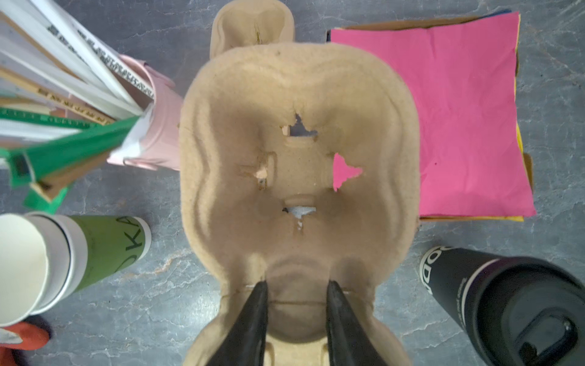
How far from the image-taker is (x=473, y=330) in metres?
0.159

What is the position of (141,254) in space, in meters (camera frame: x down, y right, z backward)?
(0.100, -0.215, -0.288)

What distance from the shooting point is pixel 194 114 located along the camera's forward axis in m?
0.090

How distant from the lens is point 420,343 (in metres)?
0.258

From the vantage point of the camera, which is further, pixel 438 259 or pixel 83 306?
pixel 83 306

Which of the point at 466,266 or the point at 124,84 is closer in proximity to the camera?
the point at 466,266

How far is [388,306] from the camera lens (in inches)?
10.44

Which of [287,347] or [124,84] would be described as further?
[124,84]

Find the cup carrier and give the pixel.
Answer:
[300,152]

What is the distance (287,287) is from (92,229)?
0.820 feet

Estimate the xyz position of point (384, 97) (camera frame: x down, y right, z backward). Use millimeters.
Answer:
(-35, 43, -97)

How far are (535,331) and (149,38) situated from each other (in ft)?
1.790

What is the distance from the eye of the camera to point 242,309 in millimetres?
79

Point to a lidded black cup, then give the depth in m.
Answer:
(506,304), 0.146 m

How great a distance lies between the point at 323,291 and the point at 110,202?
36.7 centimetres

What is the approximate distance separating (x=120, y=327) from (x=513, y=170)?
0.531 m

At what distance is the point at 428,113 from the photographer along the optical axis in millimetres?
231

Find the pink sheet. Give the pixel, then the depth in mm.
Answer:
[443, 110], 230 mm

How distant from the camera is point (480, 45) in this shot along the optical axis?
227 millimetres

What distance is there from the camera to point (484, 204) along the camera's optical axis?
0.215m
